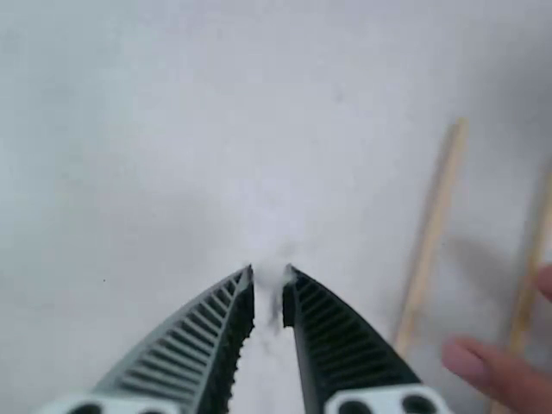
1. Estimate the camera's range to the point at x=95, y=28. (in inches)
approximately 8.7 inches
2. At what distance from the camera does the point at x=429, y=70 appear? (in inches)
approximately 8.0 inches
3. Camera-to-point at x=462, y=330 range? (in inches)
approximately 7.0 inches
